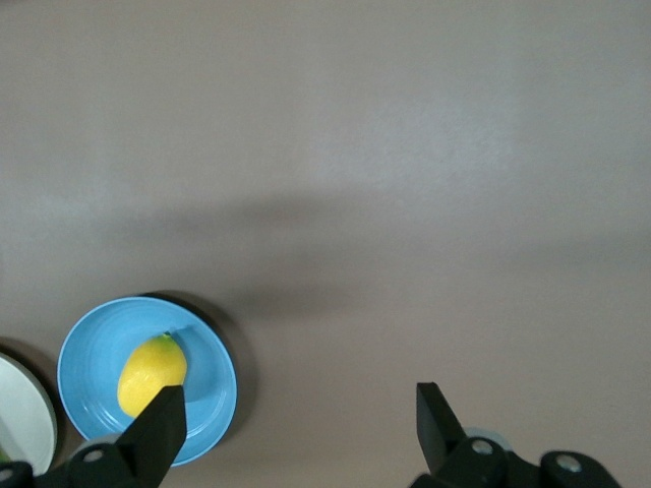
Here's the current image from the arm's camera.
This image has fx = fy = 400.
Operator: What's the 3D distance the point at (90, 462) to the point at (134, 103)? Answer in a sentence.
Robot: Taking depth into account, the point at (90, 462) and the point at (134, 103) are 38.8 cm apart.
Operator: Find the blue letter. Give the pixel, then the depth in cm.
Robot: I don't see the blue letter anywhere in the frame.
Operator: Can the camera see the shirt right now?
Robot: No.
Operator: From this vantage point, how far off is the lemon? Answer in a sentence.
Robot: The picture puts the lemon at a depth of 38.3 cm.
